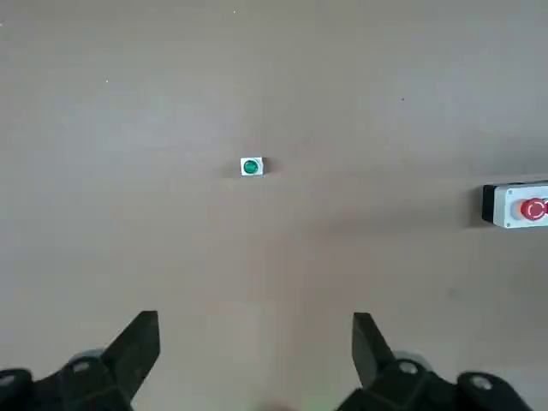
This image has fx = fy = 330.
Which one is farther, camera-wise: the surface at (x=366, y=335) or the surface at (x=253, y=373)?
the surface at (x=253, y=373)

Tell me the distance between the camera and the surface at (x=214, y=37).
around 57.6 centimetres

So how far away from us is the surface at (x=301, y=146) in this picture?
around 61.1 centimetres

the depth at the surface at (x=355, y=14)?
around 56.9 centimetres

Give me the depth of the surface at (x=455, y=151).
around 61.2 centimetres

